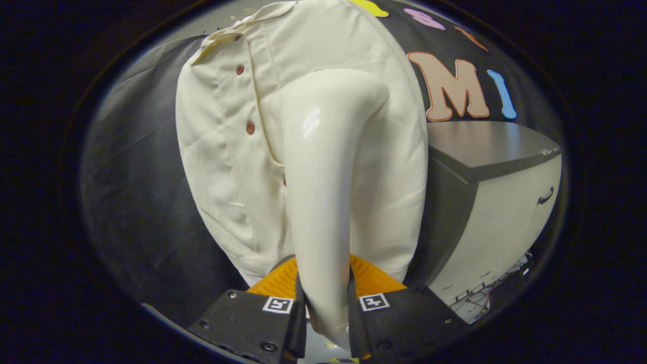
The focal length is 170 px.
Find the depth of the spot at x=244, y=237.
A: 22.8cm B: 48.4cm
A
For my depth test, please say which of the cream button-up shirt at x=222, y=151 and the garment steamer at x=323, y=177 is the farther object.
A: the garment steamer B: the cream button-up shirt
B
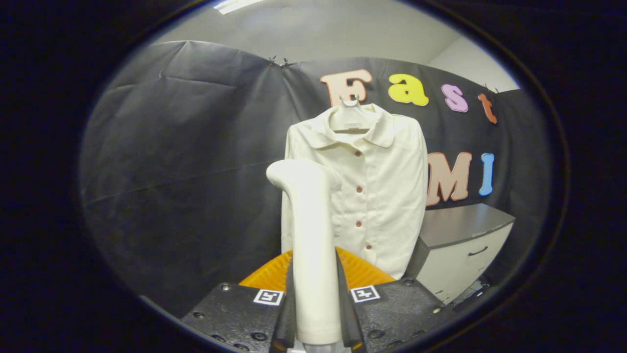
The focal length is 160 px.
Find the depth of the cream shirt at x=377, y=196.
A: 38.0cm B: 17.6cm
A
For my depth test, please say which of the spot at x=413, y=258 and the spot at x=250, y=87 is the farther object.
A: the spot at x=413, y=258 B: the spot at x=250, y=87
B
